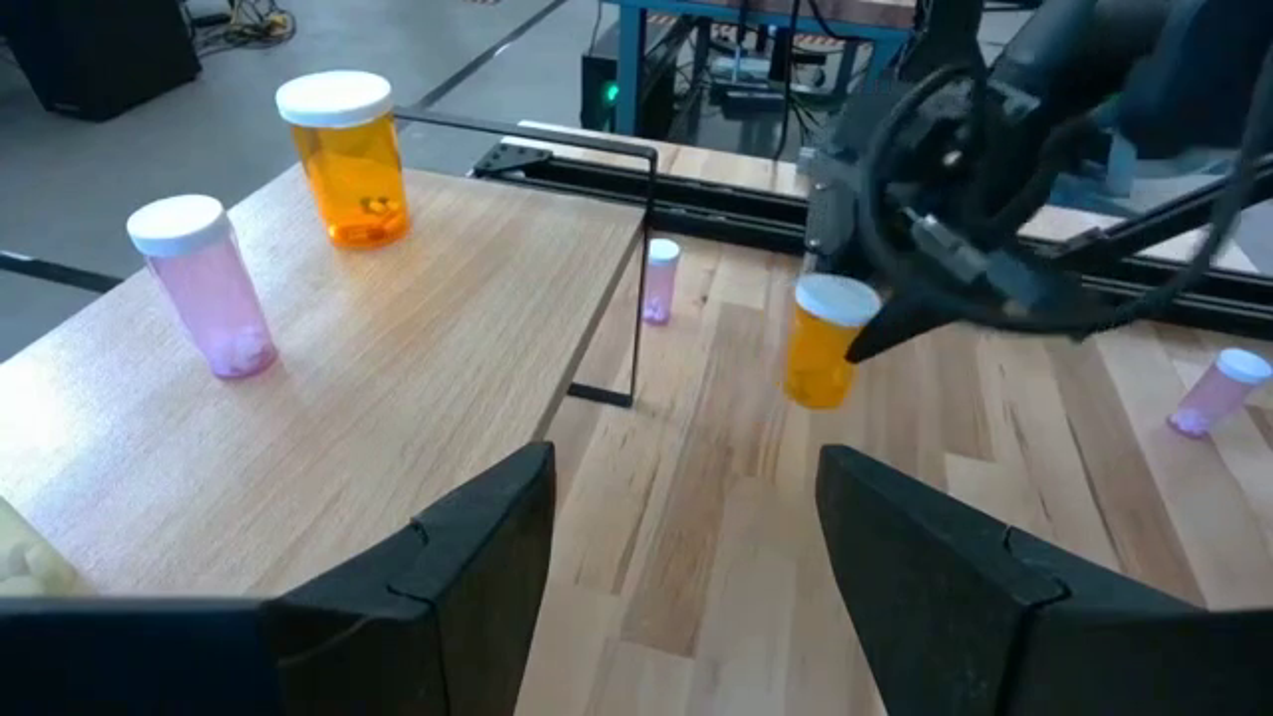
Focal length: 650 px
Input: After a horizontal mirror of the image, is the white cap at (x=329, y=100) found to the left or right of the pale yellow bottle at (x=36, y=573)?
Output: Left.
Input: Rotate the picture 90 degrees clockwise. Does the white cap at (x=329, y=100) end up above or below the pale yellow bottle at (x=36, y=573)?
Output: Below.
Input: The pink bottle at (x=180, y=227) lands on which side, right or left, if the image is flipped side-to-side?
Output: Right.
